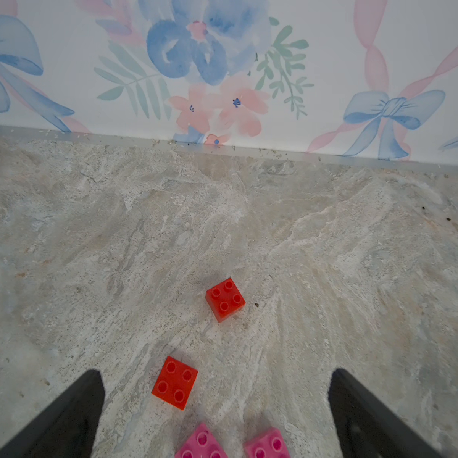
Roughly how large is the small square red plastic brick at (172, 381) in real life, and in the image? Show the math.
Physical span: about 3.1 cm
Opposite edges: (159, 375), (191, 390)
Apparent span = sqrt((191 - 159)^2 + (390 - 375)^2) = 35 px
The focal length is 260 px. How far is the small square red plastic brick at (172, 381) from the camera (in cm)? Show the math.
Depth = focal length * physical span / apparent span = 260 * 3.1 / 35 = 23.0 cm
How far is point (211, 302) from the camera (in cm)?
27.4
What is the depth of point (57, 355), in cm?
24.5
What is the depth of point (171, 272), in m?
0.30
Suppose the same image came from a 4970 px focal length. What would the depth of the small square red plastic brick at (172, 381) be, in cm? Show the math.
Depth = focal length * physical span / apparent span = 4970 * 3.1 / 35 = 440.2 cm
